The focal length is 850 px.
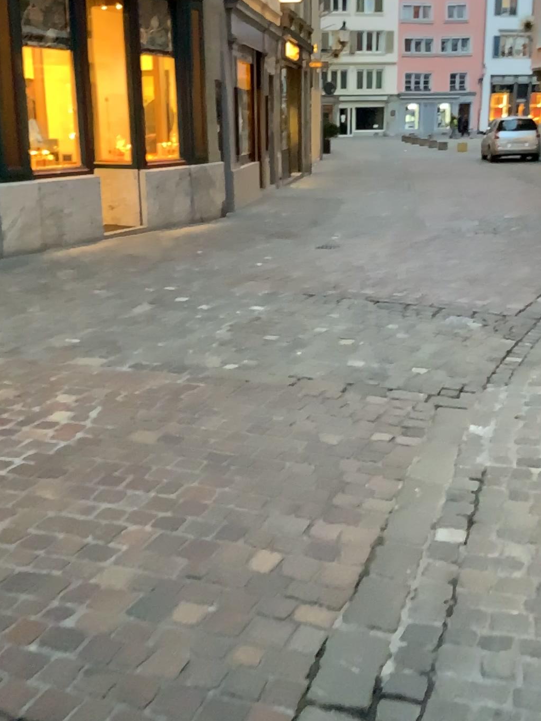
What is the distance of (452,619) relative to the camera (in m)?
2.25

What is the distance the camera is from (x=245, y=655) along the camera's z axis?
2.11m

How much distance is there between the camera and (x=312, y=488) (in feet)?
10.00

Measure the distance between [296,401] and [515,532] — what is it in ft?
4.80

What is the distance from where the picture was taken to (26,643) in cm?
215

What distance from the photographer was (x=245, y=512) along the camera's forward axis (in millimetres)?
2860

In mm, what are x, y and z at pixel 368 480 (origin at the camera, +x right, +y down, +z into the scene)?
(361, 440, 3124)

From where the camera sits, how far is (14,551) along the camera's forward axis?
2.60 meters

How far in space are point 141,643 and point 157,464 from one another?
114 cm

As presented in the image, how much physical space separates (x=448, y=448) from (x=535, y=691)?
1.54 m

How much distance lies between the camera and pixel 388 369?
14.8 ft

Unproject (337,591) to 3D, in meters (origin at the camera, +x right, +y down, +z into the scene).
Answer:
(0.19, 0.64, 2.39)

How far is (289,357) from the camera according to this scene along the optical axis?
4675 millimetres

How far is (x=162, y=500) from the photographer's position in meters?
2.94

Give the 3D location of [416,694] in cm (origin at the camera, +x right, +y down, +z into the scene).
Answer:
(33, 76, 196)
